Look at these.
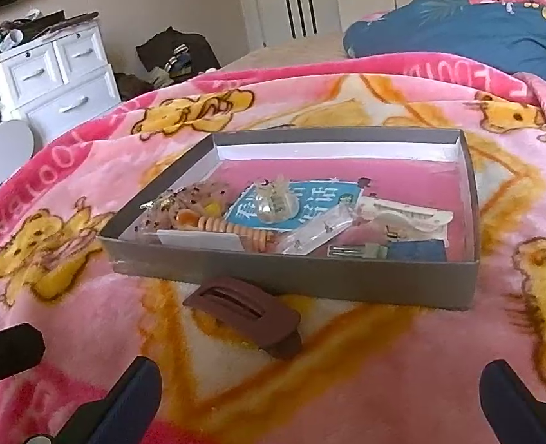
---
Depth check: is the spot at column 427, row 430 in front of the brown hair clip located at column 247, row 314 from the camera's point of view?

Yes

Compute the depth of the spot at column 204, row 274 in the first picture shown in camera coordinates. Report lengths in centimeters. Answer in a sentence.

Looking through the camera, the spot at column 204, row 274 in the first picture shown is about 29.3cm away.

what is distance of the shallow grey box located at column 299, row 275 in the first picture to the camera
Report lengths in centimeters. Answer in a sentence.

The shallow grey box located at column 299, row 275 in the first picture appears at a camera distance of 25.7cm.

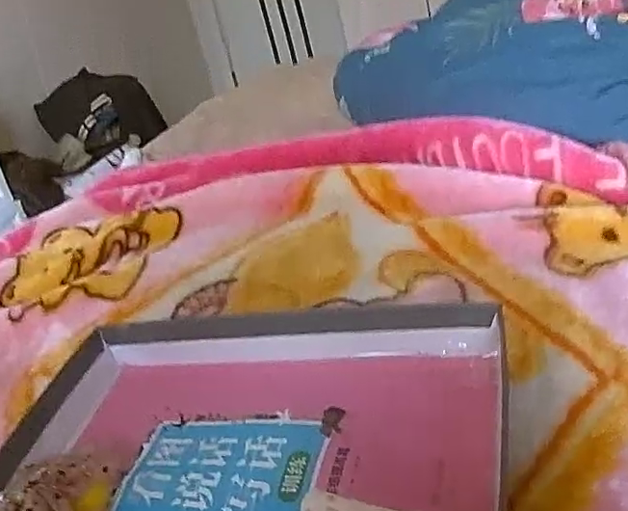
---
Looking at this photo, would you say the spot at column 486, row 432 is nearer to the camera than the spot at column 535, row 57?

Yes

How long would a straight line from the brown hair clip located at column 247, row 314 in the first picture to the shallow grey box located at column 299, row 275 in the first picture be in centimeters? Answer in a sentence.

Taking depth into account, the brown hair clip located at column 247, row 314 in the first picture and the shallow grey box located at column 299, row 275 in the first picture are 4.2cm apart.

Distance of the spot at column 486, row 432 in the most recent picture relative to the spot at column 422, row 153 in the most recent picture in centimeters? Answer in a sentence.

The distance from the spot at column 422, row 153 in the most recent picture to the spot at column 486, row 432 in the most recent picture is 35.8cm.

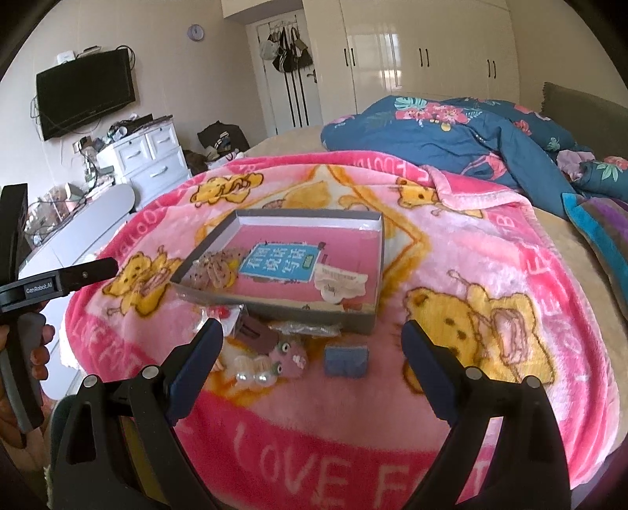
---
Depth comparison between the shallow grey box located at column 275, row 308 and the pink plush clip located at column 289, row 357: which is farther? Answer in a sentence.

From the camera's viewpoint, the farther of the shallow grey box located at column 275, row 308 and the pink plush clip located at column 289, row 357 is the shallow grey box.

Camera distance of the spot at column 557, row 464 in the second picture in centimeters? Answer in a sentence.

Measured from the camera, the spot at column 557, row 464 in the second picture is 26.8cm away.

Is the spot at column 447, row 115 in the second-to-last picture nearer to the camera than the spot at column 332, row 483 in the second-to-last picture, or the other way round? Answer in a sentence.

Of the spot at column 332, row 483 in the second-to-last picture and the spot at column 447, row 115 in the second-to-last picture, the one in front from the camera's view is the spot at column 332, row 483 in the second-to-last picture.

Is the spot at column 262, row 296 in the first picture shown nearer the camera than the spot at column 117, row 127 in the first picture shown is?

Yes

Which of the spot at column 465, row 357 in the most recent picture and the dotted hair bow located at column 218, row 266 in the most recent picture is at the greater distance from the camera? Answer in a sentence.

From the camera's viewpoint, the farther of the spot at column 465, row 357 in the most recent picture and the dotted hair bow located at column 218, row 266 in the most recent picture is the dotted hair bow located at column 218, row 266 in the most recent picture.

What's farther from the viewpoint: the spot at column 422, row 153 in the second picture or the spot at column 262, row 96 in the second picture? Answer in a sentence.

Of the spot at column 422, row 153 in the second picture and the spot at column 262, row 96 in the second picture, the camera is farther from the spot at column 262, row 96 in the second picture.

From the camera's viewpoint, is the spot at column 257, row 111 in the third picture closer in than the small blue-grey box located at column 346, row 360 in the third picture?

No

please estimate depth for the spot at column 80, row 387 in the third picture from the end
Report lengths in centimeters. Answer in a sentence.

The scene depth at the spot at column 80, row 387 in the third picture from the end is 22.5cm.

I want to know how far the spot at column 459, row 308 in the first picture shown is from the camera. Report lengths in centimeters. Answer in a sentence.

The distance from the camera to the spot at column 459, row 308 in the first picture shown is 22.9cm.

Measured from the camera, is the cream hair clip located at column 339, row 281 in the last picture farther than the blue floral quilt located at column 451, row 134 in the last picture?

No

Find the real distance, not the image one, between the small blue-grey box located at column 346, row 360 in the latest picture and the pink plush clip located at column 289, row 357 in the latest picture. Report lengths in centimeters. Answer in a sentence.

distance from the small blue-grey box located at column 346, row 360 in the latest picture to the pink plush clip located at column 289, row 357 in the latest picture is roughly 5.7cm

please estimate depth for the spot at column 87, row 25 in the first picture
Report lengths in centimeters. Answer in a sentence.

The camera is separated from the spot at column 87, row 25 in the first picture by 142.2cm.

